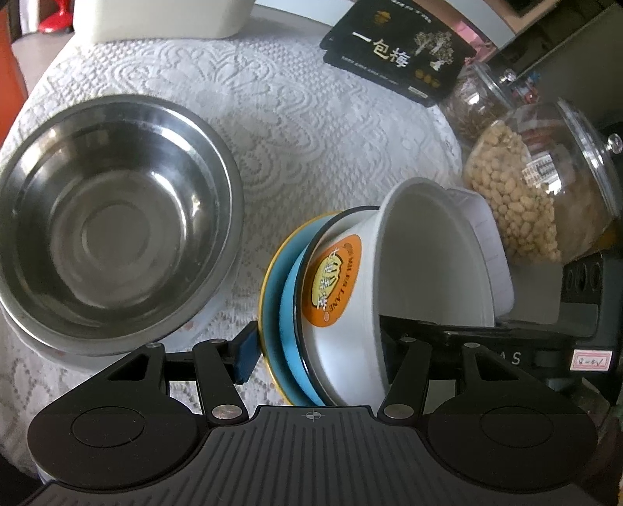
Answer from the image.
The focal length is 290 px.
How much farther into the scene does point (496, 43) lie than point (212, 172)?
Answer: About 45.1 in.
Depth estimate for point (409, 393), please.
Answer: Estimated at 2.6 in.
Tell me the distance from the camera to point (155, 427).
Answer: The camera is 1.9 in from point (155, 427).
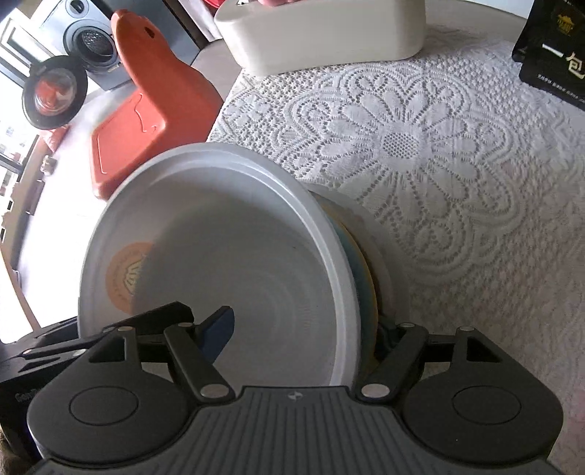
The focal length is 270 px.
How much farther into the scene does point (500, 181) lie than point (134, 268)?
Answer: About 2.5 in.
Depth estimate for point (107, 121), please.
Answer: Estimated at 23.6 in.
Tell me the distance from the camera to point (138, 46).
Answer: The camera is 12.7 in from point (138, 46).
